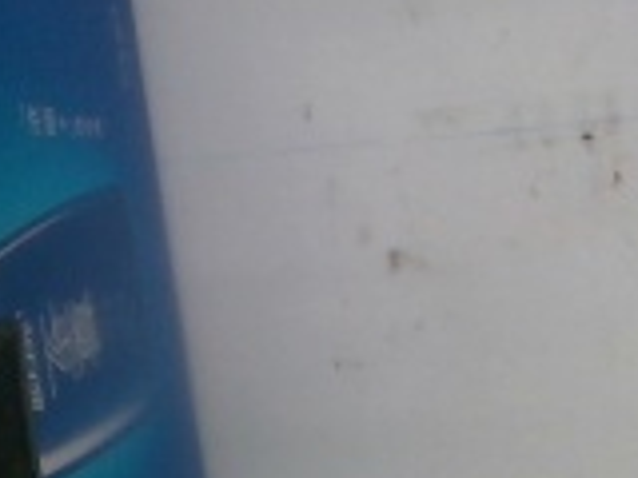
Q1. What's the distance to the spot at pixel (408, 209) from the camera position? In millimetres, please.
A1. 299 millimetres

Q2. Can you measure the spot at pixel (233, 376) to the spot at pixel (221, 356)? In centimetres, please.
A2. 0.8 centimetres

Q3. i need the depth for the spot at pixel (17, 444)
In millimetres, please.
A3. 90 millimetres

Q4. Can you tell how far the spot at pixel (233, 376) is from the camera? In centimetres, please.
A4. 31.1 centimetres

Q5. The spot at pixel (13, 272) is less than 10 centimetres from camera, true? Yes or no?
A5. No

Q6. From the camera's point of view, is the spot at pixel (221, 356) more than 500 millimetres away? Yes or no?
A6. No

